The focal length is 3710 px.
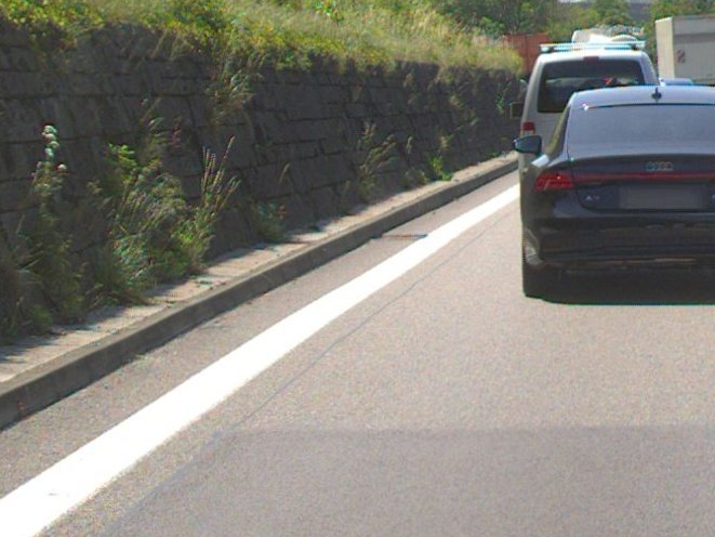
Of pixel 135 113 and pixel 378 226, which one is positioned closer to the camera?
pixel 135 113

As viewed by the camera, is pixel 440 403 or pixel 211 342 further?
pixel 211 342

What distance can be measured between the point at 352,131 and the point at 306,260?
10.4 m

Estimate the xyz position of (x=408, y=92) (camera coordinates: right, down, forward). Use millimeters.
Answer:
(629, -2191, 46458)

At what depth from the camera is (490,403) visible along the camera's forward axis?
17.3 metres

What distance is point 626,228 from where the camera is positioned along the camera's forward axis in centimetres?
2369

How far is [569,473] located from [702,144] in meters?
9.72

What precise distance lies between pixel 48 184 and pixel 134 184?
270 cm

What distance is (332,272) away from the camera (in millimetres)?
28639

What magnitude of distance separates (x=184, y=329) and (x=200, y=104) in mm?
6974

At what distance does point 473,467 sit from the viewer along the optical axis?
47.3 feet

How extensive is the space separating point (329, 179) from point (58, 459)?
65.3 feet

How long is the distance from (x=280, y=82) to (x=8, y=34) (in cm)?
1263

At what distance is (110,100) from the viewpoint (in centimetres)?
2401

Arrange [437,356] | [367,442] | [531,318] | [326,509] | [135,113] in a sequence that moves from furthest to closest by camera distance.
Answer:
[135,113], [531,318], [437,356], [367,442], [326,509]

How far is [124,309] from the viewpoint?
22.0 meters

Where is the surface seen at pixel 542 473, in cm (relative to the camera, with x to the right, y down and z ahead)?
(70, 77, 1407)

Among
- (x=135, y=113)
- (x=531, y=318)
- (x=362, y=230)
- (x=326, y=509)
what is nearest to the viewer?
(x=326, y=509)

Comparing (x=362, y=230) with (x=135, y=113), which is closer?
(x=135, y=113)

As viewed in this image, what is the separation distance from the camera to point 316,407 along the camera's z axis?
17.3 metres

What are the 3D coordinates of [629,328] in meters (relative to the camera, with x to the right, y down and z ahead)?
(1.61, 0.36, 21.96)

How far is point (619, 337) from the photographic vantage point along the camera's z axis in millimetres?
21611

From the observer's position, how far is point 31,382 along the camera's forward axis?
17.1 m
